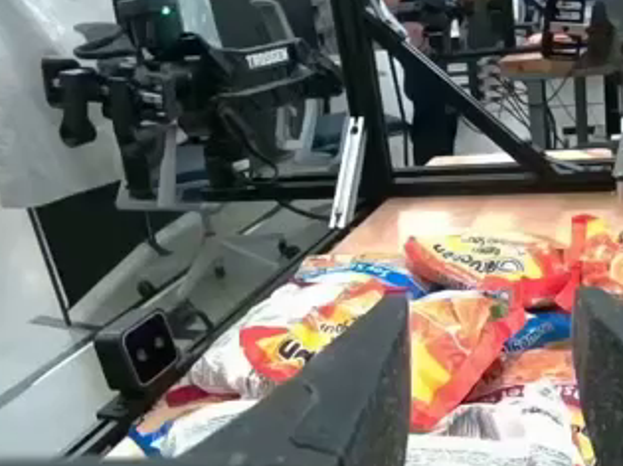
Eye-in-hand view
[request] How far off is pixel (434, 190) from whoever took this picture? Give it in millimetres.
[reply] approximately 917 millimetres
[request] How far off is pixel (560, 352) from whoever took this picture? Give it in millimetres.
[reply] approximately 381 millimetres
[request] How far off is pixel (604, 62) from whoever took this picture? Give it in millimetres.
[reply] approximately 552 millimetres
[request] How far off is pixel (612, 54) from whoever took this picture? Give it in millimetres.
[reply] approximately 543 millimetres
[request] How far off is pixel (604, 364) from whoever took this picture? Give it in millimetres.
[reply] approximately 84 millimetres
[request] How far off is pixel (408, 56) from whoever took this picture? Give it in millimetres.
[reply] approximately 855 millimetres
